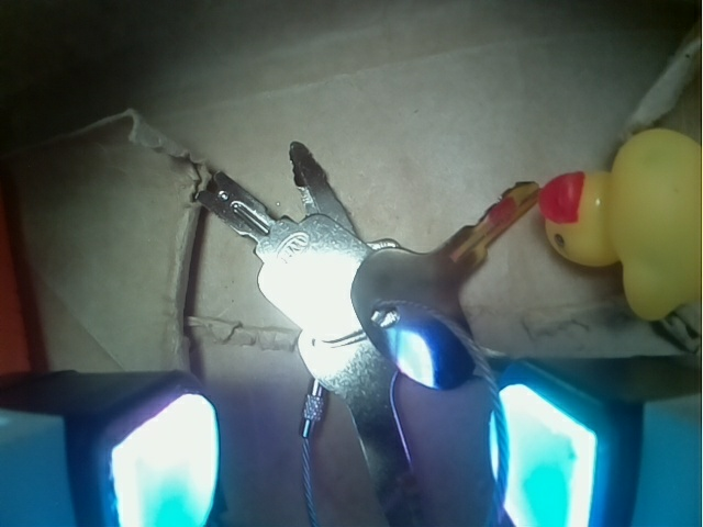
Along the camera's viewing axis, the spot at pixel <597, 43> is 7.8 cm out.
The estimated depth of the spot at pixel <129, 265> from the camera is 9.2 cm.
In camera coordinates, the spot at pixel <488, 244> has a depth of 8.0 cm.
The depth of the spot at pixel <260, 272> is 8.7 cm.
